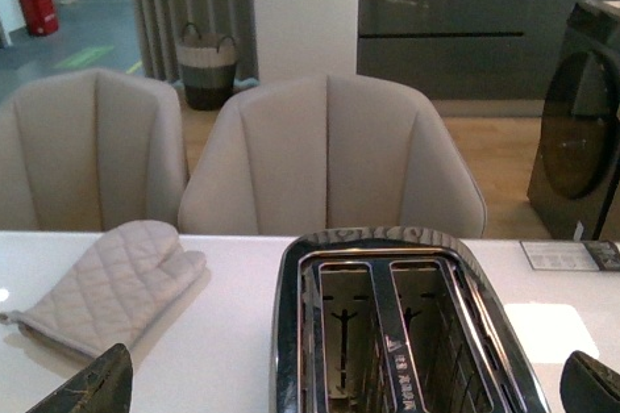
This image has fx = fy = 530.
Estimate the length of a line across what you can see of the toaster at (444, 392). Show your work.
True span ≈ 15.3 cm
Edges: (270, 392), (542, 392)
Span in the image = 542 - 270 = 272 px
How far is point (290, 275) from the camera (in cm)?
38.9
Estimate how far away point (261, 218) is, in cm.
92.2
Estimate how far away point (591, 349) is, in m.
0.588
